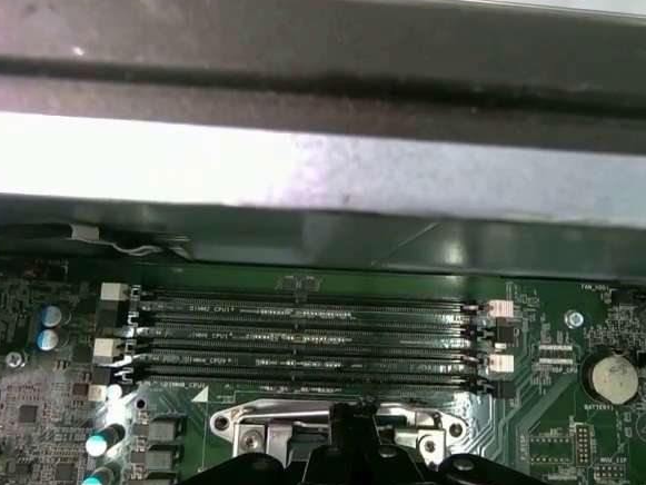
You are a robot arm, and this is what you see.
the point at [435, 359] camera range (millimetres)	181
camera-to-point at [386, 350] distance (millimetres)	181
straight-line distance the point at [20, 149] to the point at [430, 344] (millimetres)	170
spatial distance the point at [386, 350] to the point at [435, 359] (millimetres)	21
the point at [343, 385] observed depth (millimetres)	178
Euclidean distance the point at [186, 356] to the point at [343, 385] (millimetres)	64
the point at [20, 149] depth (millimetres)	35
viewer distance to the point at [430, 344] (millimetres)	182
